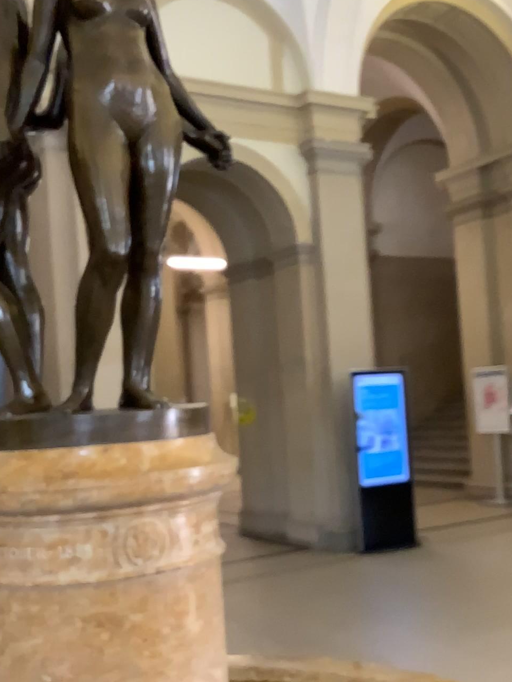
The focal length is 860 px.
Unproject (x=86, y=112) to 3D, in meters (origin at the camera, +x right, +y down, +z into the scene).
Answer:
(-0.29, -0.39, 1.50)

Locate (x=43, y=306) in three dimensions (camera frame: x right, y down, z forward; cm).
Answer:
(-40, -6, 164)

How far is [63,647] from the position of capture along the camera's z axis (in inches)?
55.8

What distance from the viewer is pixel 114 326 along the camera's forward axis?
5.07 ft

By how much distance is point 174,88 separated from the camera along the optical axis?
1.66m

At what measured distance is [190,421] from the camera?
59.9 inches

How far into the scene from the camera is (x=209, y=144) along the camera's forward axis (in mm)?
1755

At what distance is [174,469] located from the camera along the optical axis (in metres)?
1.45

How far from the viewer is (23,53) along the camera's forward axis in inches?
61.2

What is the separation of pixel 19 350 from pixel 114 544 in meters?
0.42

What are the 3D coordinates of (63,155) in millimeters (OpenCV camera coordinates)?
(-335, -321, 1516)

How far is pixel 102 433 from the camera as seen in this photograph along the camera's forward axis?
1452 millimetres

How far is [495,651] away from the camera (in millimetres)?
4664
